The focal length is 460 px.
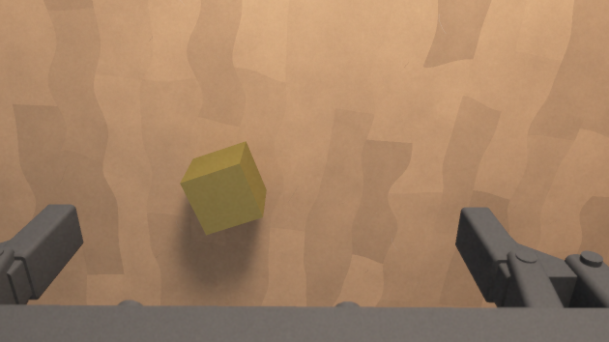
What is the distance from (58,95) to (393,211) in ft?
0.942

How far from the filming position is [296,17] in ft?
1.092

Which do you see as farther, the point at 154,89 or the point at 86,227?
the point at 86,227

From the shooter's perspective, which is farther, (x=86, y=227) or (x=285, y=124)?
(x=86, y=227)

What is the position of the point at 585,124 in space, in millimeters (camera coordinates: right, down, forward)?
(227, -38, 370)

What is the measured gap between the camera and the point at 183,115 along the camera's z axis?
0.361m

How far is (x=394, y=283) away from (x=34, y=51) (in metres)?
0.357

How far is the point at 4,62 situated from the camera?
0.342 m

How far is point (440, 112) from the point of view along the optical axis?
0.364 m

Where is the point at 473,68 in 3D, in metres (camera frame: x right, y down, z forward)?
(0.129, -0.079, 0.350)

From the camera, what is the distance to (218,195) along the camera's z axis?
1.109 feet

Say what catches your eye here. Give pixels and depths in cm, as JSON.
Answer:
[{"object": "block", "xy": [225, 188], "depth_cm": 33.6}]

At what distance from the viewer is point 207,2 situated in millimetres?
328

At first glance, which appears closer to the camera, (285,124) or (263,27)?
(263,27)

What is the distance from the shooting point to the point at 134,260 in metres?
0.415

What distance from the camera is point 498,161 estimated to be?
0.382 metres

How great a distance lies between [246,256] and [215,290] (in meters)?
0.049

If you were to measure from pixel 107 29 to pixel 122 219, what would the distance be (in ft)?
0.524
